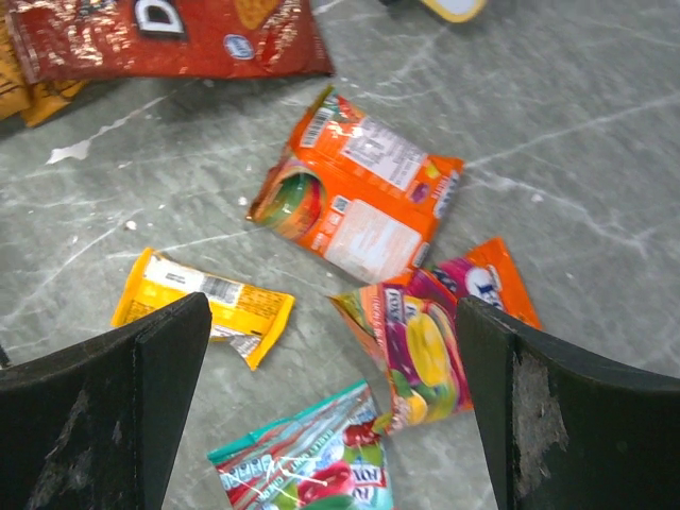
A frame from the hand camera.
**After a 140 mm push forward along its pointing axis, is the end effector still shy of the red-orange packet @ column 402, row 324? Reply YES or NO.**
NO

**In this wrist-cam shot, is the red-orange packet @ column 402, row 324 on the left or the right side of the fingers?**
My answer: right.

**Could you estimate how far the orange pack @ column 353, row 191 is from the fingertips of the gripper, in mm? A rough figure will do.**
Around 197 mm, I'd say.

